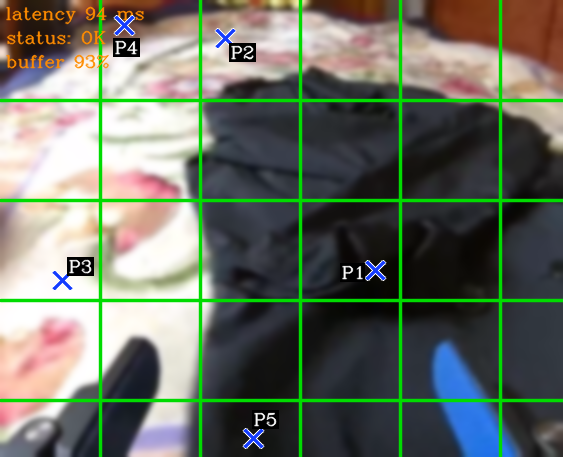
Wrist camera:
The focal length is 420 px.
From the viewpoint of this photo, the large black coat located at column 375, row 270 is 21.2 cm away.
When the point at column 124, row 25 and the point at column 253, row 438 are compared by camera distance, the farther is the point at column 124, row 25.
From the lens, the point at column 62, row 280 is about 25.4 cm away.
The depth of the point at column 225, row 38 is 113.9 cm.
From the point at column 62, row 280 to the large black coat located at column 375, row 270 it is 19.9 cm.
